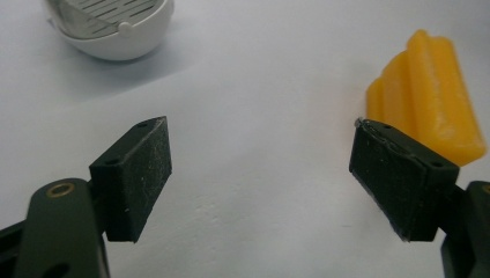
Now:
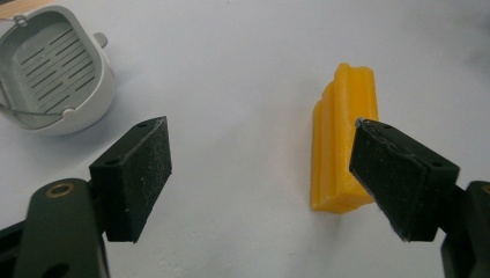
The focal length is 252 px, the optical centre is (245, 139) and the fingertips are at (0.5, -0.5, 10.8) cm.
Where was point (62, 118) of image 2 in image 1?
[117, 32]
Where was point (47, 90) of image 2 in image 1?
[99, 13]
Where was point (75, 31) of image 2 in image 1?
out of view
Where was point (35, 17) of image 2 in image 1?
out of view
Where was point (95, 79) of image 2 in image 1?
[154, 7]
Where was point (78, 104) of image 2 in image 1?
[134, 23]
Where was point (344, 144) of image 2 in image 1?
[433, 111]
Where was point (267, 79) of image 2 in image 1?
[321, 54]
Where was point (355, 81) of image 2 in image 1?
[434, 50]
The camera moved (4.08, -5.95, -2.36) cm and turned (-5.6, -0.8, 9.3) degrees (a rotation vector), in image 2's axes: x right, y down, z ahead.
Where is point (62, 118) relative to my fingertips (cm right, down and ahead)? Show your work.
Match in image 1: (117, 32)
Lens distortion: small
Corrected for the turn = (117, 32) rotated by (5.6, 0.8, -9.3) degrees = (98, 26)
Parallax in y = 26 − 118 = -92 px
Pixels from centre = 26 − 139 = -113 px
Depth = (focal length × move down − pixels from centre × move ahead) / parallax = (252 × (-5.95) − (-113) × (-2.36)) / (-92) = (-1499.4 − 266.68) / (-92) = -1766.08 / (-92) = 19.2 cm
Right of the camera ≈ -14.1 cm
Down from the camera ≈ -1.6 cm
From the fingertips = (right, down, depth) − fingertips = (-14.1, -1.6, 19.2) − (0.5, -0.5, 10.8) = (-14.6, -1.1, 8.4) cm
Between the fingers? no
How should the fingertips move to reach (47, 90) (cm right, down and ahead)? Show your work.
Match in image 1: (99, 13)
Lens distortion: small
Corrected for the turn = (99, 13) rotated by (5.6, 0.8, -9.3) degrees = (75, 9)
Parallax in y = 9 − 90 = -81 px
Pixels from centre = 9 − 139 = -130 px
Depth = (focal length × move down − pixels from centre × move ahead) / parallax = (252 × (-5.95) − (-130) × (-2.36)) / (-81) = (-1499.4 − 306.8) / (-81) = -1806.2 / (-81) = 22.3 cm
Right of the camera ≈ -17.7 cm
Down from the camera ≈ -4.3 cm
From the fingertips = (right, down, depth) − fingertips = (-17.7, -4.3, 22.3) − (0.5, -0.5, 10.8) = (-18.2, -3.8, 11.5) cm
Between the fingers? no
